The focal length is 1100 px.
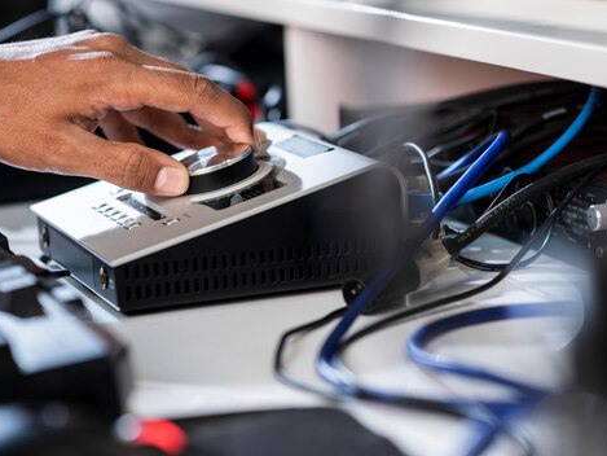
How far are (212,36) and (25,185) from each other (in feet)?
2.07

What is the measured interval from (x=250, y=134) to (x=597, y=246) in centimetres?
27

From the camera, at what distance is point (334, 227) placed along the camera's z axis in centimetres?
74

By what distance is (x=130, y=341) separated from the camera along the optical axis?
670 millimetres

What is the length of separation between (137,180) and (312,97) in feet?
1.53

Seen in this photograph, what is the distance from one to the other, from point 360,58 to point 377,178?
1.45 ft

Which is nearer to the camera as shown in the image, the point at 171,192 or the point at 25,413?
the point at 25,413

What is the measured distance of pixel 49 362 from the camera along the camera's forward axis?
480 mm

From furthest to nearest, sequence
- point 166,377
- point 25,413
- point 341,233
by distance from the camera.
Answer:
point 341,233 → point 166,377 → point 25,413

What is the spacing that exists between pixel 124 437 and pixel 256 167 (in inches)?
15.2

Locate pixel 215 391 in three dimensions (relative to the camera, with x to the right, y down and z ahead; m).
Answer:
(-0.05, 0.09, 0.59)

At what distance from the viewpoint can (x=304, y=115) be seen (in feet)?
4.02

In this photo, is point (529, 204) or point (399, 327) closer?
point (399, 327)

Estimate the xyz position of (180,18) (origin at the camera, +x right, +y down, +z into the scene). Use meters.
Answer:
(-0.20, -0.33, 1.76)

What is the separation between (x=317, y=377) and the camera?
0.60 metres

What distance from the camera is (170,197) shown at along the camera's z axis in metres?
0.78

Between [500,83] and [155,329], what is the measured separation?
0.56 metres

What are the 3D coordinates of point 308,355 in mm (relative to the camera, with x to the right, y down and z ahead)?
(3, 73, 636)

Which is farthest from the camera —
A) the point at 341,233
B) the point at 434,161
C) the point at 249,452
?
the point at 434,161

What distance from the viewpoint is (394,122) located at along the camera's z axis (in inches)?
40.1

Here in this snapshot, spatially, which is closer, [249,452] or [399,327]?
[249,452]

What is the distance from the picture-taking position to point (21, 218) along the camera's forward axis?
1.00 m

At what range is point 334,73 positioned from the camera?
1178mm
